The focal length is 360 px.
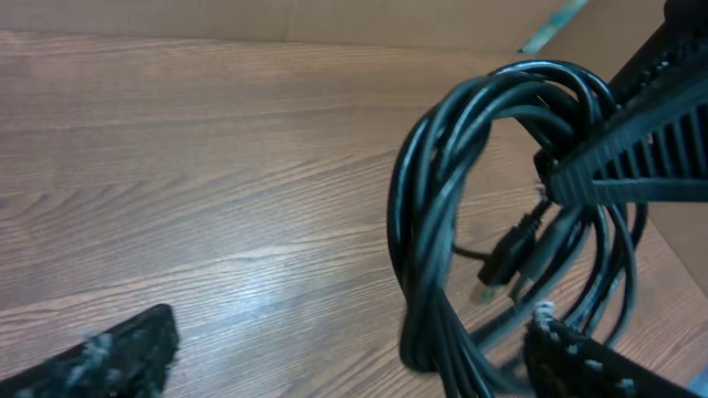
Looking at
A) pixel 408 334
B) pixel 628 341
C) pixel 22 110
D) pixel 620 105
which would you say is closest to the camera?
pixel 408 334

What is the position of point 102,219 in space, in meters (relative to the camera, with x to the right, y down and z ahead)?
(-0.291, 0.023, 0.410)

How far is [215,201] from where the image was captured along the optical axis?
1.540 feet

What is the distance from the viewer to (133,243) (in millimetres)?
410

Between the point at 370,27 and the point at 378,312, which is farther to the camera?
the point at 370,27

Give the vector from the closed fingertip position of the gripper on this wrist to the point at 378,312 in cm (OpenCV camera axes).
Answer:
(3.3, 11.8, 38.6)

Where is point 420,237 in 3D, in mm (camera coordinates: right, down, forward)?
(17, 10, 92)

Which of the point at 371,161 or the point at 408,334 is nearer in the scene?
the point at 408,334

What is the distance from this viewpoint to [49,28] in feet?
1.611

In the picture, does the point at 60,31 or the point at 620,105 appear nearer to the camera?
the point at 620,105

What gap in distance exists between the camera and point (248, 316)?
1.376 ft

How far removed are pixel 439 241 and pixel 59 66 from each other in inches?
23.55

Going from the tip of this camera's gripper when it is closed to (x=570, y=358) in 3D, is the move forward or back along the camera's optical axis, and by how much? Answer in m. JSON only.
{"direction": "back", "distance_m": 0.020}

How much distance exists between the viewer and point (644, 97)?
0.397ft

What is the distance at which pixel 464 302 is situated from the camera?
21.25 inches

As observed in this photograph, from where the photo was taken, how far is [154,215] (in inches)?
17.04

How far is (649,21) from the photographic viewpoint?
788 mm

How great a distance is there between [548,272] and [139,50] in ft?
2.014

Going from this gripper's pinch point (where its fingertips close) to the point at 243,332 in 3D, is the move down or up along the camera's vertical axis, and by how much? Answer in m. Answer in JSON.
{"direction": "down", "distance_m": 0.118}

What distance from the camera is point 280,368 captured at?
0.406m

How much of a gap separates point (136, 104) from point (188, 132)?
0.078 metres

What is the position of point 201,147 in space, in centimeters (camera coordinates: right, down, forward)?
(-21.3, -7.2, 49.9)

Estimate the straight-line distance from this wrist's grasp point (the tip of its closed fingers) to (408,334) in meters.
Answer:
0.016

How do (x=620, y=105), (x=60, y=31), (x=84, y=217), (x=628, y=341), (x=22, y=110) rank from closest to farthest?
(x=620, y=105) < (x=84, y=217) < (x=22, y=110) < (x=60, y=31) < (x=628, y=341)

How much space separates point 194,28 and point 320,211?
14.23 inches

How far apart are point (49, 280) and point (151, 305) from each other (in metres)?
0.100

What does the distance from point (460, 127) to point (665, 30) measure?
10.2cm
